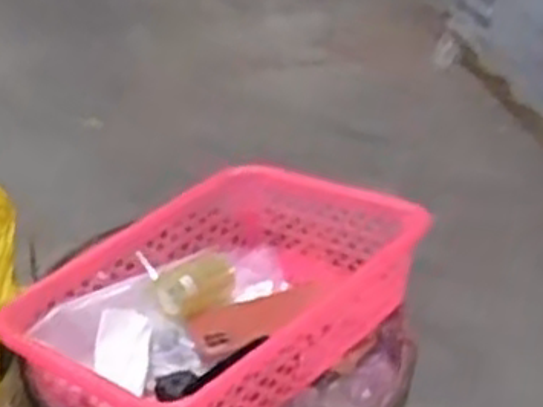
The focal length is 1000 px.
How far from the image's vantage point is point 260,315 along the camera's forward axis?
3.102 ft

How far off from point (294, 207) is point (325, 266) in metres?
0.066

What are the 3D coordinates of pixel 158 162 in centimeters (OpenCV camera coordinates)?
(-19.9, -7.1, 175.3)

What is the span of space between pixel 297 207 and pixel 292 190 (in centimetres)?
1.7

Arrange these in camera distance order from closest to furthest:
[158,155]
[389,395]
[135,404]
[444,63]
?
[135,404]
[389,395]
[158,155]
[444,63]

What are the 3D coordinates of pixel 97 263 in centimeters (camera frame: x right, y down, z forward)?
(-16.6, 5.8, 94.9)

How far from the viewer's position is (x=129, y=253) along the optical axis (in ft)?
3.150

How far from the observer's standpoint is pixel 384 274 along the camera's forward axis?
0.892 metres

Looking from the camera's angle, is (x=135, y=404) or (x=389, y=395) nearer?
(x=135, y=404)

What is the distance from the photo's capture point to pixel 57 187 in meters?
1.747

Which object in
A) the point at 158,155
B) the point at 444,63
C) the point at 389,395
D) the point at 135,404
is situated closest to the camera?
the point at 135,404

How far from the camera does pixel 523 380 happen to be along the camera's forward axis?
4.801 ft

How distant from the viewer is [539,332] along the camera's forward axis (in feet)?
5.053

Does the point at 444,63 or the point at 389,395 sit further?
the point at 444,63

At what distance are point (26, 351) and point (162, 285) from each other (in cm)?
17.3

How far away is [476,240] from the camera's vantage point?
1.690 metres

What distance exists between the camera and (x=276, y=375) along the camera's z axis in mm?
805

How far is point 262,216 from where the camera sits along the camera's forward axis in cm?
101.5

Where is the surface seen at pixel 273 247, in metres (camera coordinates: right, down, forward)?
(0.001, 0.044, 1.020)

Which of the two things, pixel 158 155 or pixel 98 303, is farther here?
pixel 158 155

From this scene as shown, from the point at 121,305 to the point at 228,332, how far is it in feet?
0.344

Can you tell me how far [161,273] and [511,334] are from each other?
75.4cm

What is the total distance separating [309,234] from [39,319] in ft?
0.911
